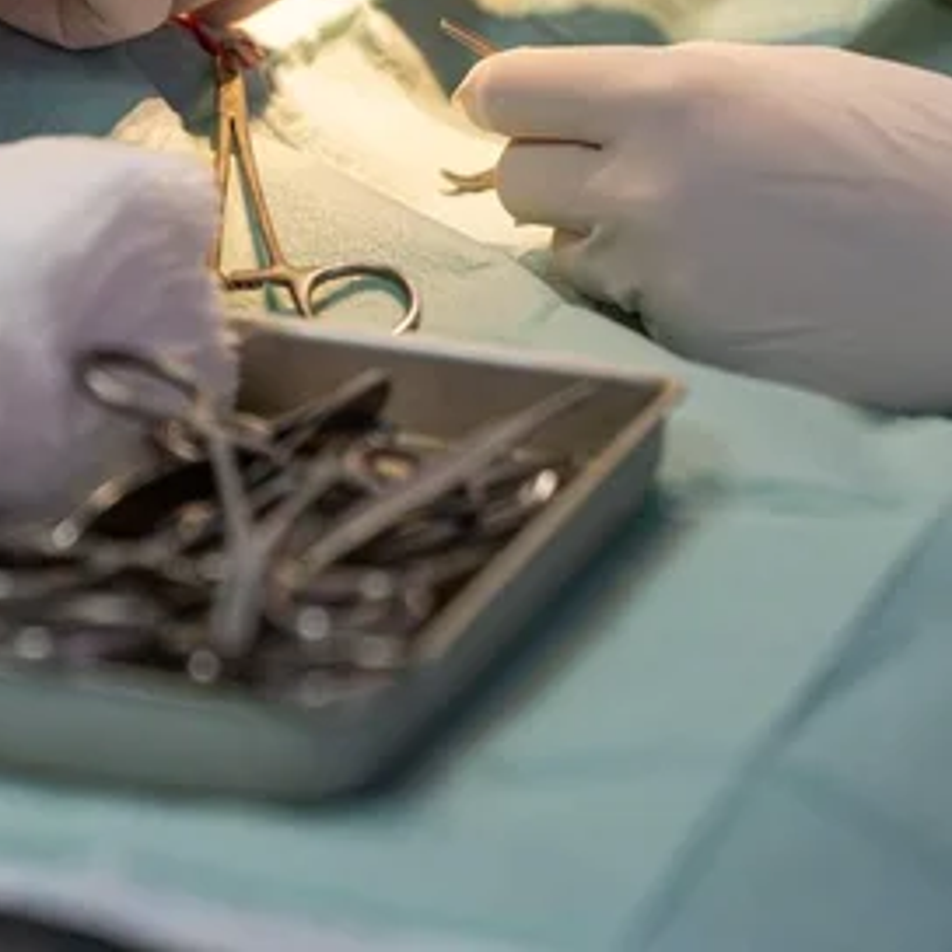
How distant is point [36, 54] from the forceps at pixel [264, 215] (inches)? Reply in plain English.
Somewhere around 3.5 inches.

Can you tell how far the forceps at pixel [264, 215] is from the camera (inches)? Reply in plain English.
Roughly 41.2 inches from the viewpoint.

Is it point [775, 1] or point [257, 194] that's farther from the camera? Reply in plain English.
Point [775, 1] lies farther out.

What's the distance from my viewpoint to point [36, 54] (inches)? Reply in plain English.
About 43.5 inches.

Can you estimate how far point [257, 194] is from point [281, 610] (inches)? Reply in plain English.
It's about 11.1 inches.

